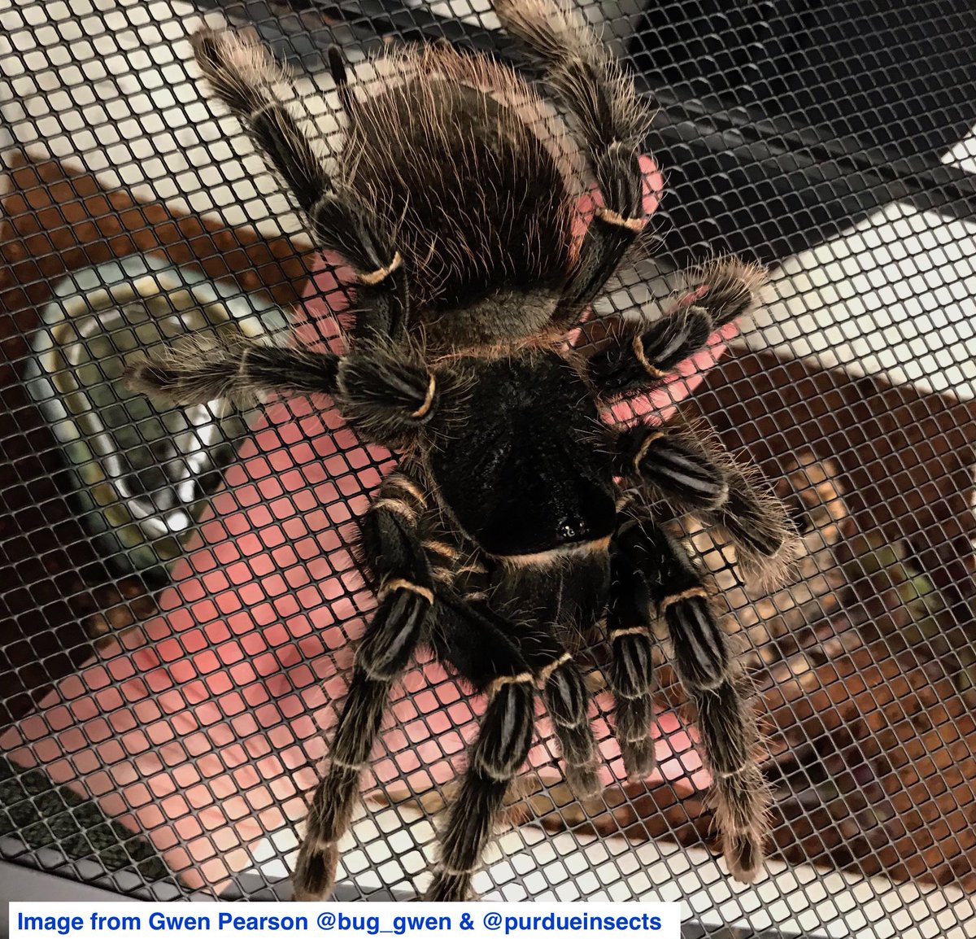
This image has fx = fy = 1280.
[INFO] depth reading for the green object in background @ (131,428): 0.336 metres
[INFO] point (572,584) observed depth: 0.260 metres
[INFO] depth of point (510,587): 0.261 metres
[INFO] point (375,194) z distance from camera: 0.261 metres
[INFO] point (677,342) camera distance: 0.268 metres
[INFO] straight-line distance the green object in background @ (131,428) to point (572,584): 0.138 metres
